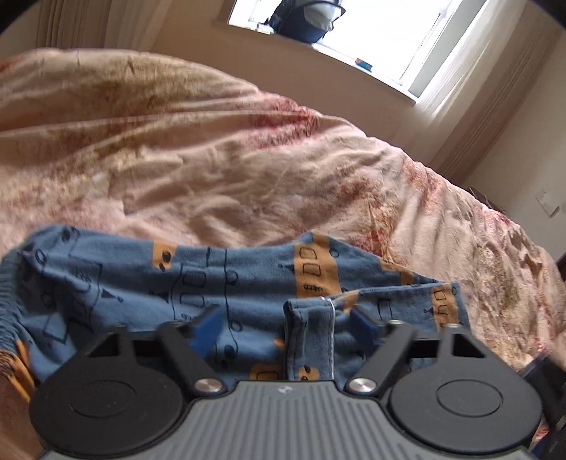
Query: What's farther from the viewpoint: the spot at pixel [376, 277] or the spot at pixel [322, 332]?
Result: Looks like the spot at pixel [376, 277].
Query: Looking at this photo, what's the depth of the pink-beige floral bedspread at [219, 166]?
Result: Somewhere near 24.7 cm.
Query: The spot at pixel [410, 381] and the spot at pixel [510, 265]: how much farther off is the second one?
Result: The spot at pixel [510, 265] is farther by 35.2 cm.
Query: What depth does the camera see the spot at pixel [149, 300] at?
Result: Close to 15.2 cm.
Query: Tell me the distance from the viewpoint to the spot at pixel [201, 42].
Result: It's 108.6 cm away.
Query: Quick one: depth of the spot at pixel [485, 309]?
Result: Looks like 32.0 cm.
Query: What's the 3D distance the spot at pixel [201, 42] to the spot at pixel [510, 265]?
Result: ~165.6 cm
